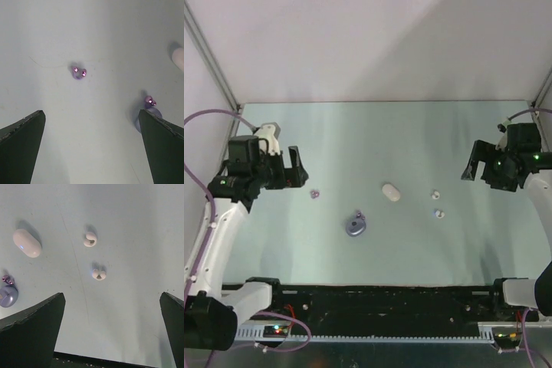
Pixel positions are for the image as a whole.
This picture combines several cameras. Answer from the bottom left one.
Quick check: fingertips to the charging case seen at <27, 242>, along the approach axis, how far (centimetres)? 17.9
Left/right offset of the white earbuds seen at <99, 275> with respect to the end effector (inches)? left 1.1
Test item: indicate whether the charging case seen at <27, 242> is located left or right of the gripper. left
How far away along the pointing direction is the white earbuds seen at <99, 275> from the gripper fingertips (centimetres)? 12.6
